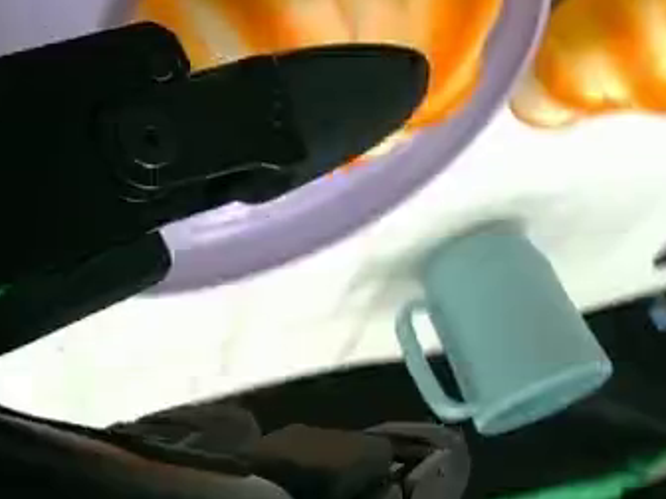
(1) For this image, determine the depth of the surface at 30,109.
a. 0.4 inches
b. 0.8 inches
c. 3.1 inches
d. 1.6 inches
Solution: c
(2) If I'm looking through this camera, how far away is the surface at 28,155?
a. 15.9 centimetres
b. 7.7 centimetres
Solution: b
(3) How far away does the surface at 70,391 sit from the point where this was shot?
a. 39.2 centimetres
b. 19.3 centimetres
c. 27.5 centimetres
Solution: a
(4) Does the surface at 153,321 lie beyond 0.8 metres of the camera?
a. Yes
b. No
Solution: b
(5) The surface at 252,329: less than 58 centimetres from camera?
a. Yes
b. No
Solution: a
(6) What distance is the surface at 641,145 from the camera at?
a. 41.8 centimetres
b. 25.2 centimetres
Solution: a
